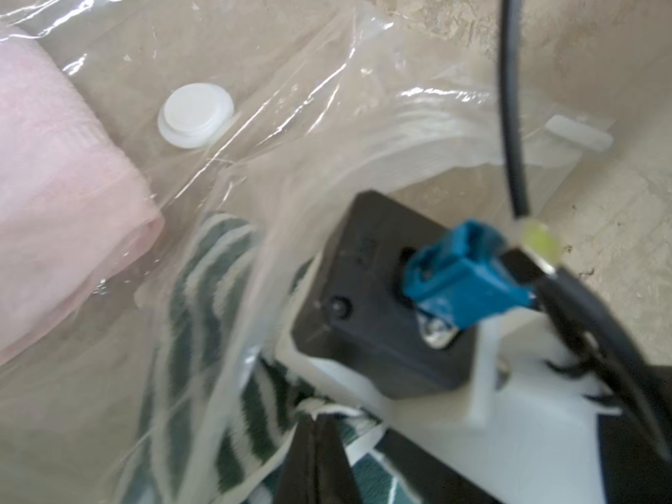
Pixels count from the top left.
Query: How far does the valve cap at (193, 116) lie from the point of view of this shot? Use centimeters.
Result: 26.0 cm from the camera.
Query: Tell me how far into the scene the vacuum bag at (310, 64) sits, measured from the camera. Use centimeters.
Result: It's roughly 28.0 cm from the lens.
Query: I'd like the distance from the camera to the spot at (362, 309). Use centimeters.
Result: Around 7.1 cm.
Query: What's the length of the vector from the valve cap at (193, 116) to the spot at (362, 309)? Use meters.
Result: Straight line: 0.248 m.
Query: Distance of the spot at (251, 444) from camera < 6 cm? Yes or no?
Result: no
